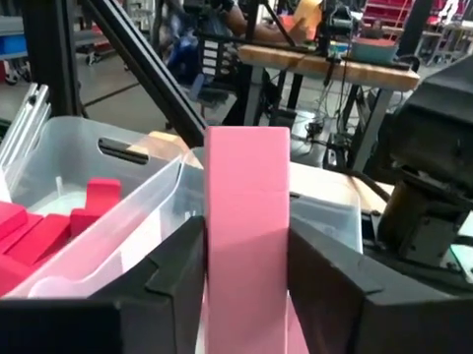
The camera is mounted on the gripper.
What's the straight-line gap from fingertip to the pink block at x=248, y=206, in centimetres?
1.9 centimetres
